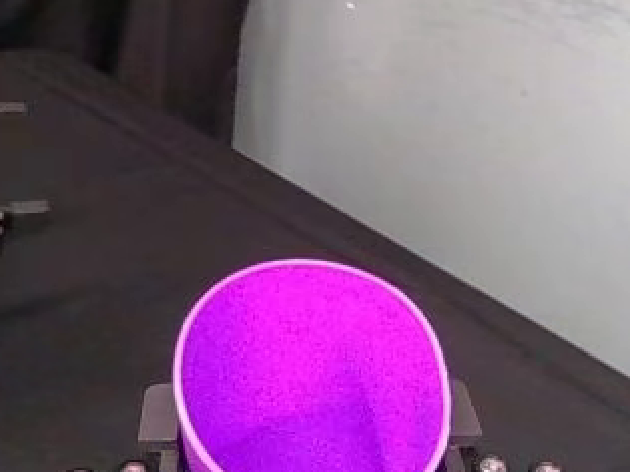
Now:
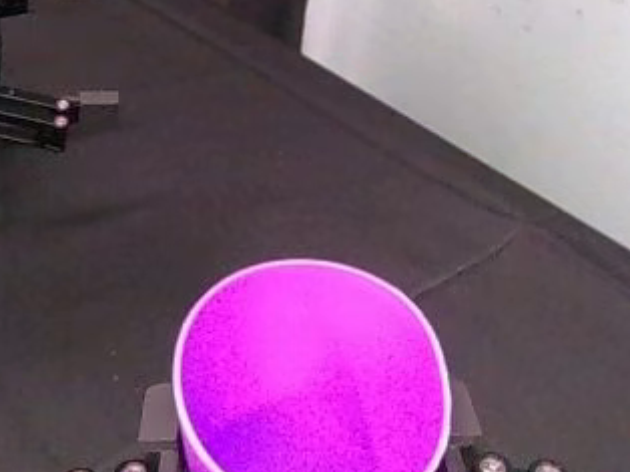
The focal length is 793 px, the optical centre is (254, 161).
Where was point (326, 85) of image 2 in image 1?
[247, 173]
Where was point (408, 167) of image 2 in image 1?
[320, 247]
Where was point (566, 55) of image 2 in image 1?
[470, 131]
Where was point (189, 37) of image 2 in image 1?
[121, 134]
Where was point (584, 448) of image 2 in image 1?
out of view
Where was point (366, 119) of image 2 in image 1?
[282, 204]
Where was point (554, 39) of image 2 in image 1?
[458, 117]
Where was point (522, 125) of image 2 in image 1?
[437, 196]
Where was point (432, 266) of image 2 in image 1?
hidden
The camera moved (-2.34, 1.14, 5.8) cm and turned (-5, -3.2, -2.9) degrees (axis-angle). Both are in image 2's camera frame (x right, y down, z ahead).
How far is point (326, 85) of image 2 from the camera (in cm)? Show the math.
Match in image 1: (247, 173)
Lens distortion: small
Without the rotation = (247, 173) rotated by (5, 3.2, 2.9) degrees = (293, 104)
Parallax in x = 293 − 326 = -33 px
Pixels from centre = 293 − 254 = 39 px
Depth = (focal length × move right − pixels from centre × move ahead) / parallax = (793 × (-2.34) − 39 × 5.8) / (-33) = (-1855.62 − 226.2) / (-33) = -2081.82 / (-33) = 63.1 cm
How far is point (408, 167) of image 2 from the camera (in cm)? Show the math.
Match in image 1: (320, 247)
Lens distortion: small
Without the rotation = (320, 247) rotated by (5, 3.2, 2.9) degrees = (362, 182)
Parallax in x = 362 − 408 = -46 px
Pixels from centre = 362 − 254 = 108 px
Depth = (focal length × move right − pixels from centre × move ahead) / parallax = (793 × (-2.34) − 108 × 5.8) / (-46) = (-1855.62 − 626.4) / (-46) = -2482.02 / (-46) = 54.0 cm
